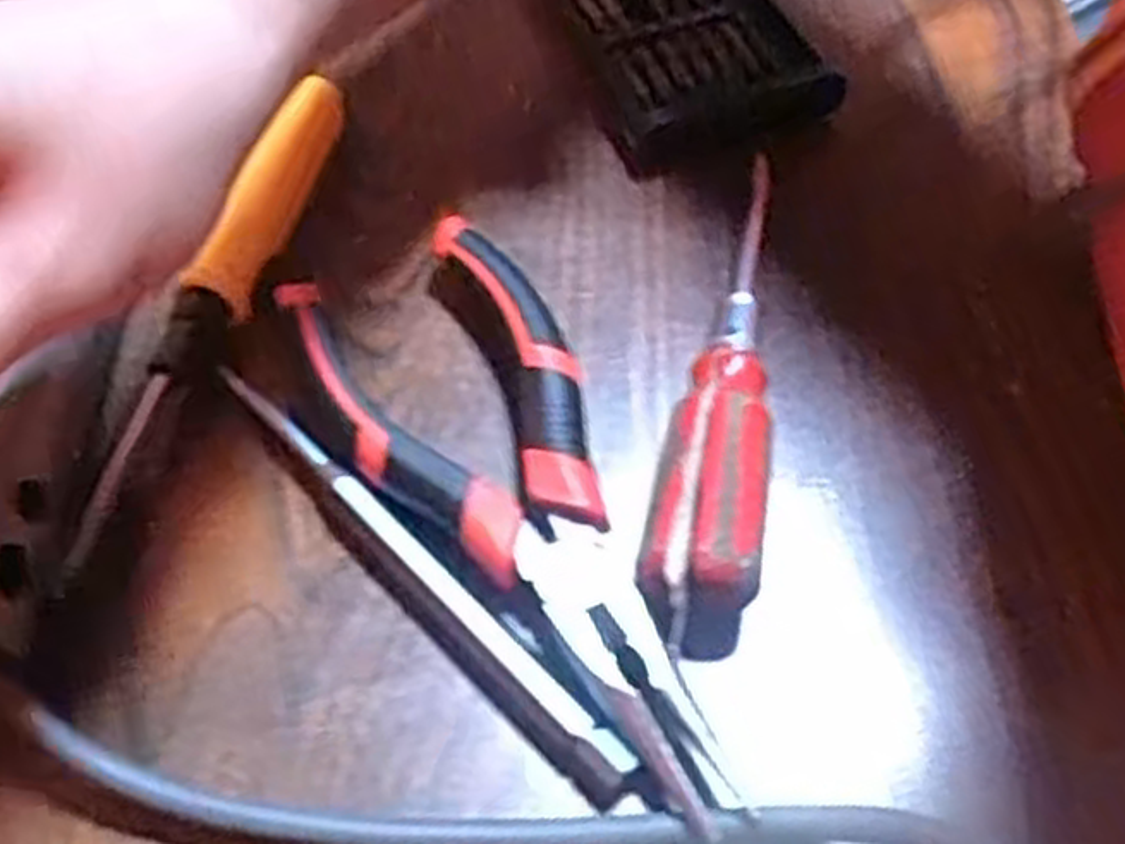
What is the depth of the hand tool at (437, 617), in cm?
27.9
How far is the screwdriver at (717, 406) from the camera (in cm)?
30.4
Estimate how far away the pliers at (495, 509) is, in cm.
28.5
